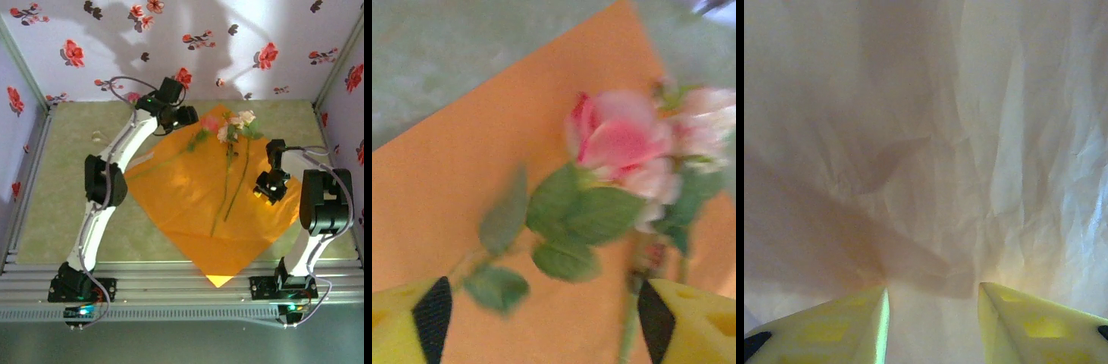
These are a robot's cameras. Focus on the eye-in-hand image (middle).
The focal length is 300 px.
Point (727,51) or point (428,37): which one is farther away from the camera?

point (727,51)

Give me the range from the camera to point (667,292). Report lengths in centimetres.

8.5 cm

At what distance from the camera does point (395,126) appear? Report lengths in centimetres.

19.6 cm

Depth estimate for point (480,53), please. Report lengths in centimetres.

22.5 cm

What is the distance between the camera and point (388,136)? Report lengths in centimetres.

19.3 cm

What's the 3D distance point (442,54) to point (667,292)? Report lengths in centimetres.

21.0 cm

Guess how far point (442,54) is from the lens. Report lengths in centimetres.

21.1 cm

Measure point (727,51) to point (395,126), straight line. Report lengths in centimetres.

39.3 cm

